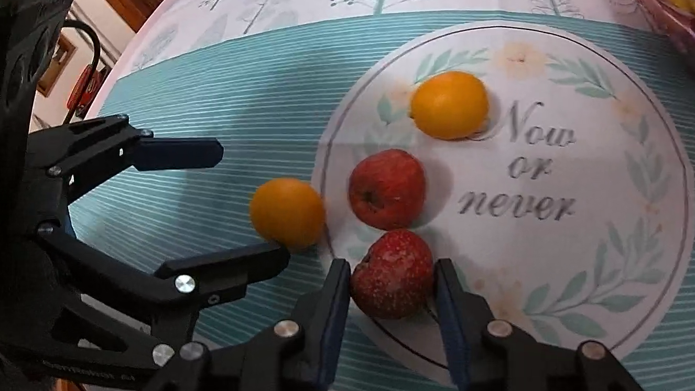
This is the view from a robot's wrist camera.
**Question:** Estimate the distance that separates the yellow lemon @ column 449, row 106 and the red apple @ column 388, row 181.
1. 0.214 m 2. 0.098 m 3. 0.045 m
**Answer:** 3

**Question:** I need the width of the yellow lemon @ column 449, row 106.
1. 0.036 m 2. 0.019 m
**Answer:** 1

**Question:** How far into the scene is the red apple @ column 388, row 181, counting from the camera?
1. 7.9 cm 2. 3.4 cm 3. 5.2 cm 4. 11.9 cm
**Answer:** 4

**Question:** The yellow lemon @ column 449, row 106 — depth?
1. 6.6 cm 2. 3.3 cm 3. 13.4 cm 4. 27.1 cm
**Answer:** 3

